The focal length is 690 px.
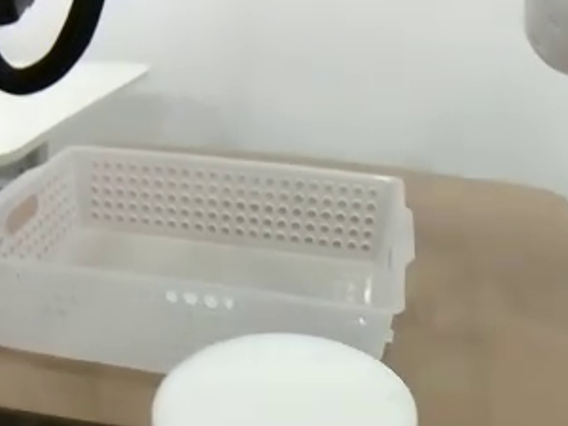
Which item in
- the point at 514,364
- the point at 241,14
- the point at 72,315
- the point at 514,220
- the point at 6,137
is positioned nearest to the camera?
the point at 72,315

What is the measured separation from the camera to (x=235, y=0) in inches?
50.02

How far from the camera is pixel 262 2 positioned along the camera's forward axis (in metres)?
1.266

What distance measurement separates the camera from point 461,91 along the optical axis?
1289mm

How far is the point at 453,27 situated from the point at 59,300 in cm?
104.7

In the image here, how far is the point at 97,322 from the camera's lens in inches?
15.43

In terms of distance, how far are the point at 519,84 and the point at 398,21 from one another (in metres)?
0.262

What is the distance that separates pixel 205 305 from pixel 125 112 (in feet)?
3.530

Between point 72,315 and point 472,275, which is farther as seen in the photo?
point 472,275

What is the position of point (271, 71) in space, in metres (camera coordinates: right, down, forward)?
(-0.024, -0.277, 1.318)

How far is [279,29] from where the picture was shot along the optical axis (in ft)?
4.208

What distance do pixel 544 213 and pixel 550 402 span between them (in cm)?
34.3

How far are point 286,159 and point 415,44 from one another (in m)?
0.601

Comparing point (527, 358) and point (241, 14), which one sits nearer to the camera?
point (527, 358)

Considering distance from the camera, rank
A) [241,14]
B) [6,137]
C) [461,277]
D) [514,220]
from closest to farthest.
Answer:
[461,277]
[514,220]
[6,137]
[241,14]

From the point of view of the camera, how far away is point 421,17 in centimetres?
124.5

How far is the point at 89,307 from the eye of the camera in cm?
38.6

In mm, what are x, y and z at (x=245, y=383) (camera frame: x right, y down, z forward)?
(-8, 33, 131)

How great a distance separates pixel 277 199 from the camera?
560mm

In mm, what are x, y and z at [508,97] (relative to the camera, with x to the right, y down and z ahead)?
(433, -232, 1279)

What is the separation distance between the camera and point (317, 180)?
0.552m

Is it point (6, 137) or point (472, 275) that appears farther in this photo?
point (6, 137)

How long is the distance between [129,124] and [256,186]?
903 mm
